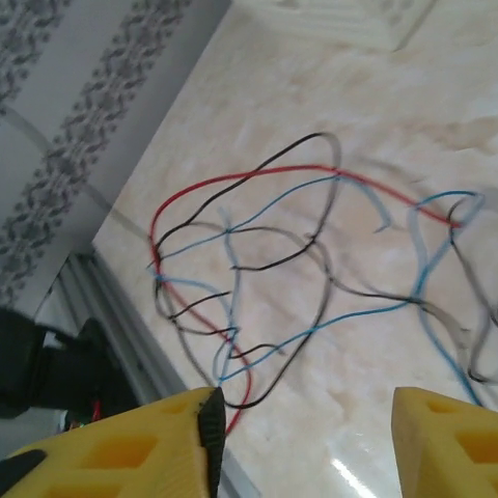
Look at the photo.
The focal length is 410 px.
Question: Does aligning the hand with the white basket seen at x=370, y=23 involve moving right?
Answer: yes

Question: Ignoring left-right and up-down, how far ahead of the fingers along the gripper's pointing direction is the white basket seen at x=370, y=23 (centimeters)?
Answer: Something like 29.6 centimeters.

